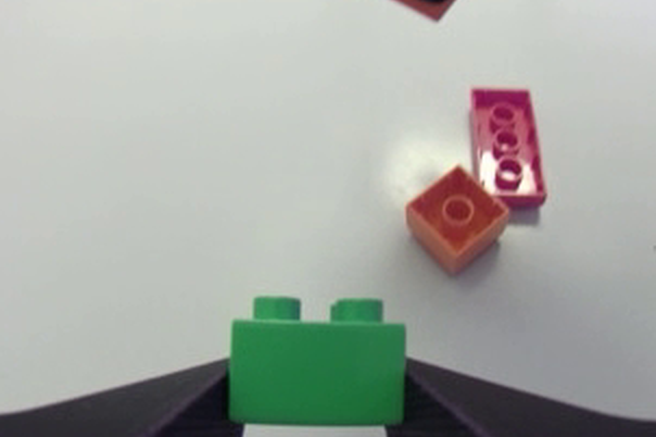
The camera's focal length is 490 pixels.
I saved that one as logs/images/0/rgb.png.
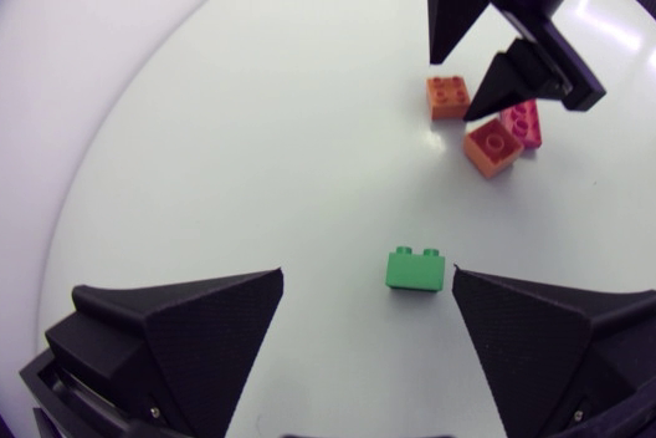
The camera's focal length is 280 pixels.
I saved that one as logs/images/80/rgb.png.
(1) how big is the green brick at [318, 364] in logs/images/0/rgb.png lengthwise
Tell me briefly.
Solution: Somewhere around 3.6 centimeters.
